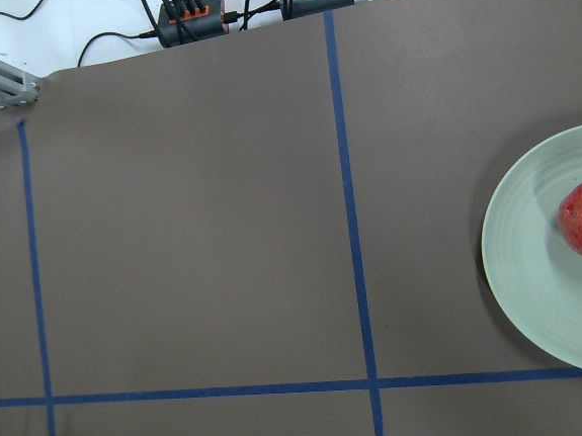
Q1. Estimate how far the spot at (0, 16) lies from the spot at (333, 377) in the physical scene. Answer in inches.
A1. About 29.4in

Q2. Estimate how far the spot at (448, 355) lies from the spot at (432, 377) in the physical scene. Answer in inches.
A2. About 1.1in

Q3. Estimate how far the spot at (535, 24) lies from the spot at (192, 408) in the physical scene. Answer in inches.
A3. About 21.4in

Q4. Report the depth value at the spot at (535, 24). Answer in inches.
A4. About 18.3in

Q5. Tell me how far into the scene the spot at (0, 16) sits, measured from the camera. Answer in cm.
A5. About 73.6cm

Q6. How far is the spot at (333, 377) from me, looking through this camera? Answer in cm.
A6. About 49.3cm

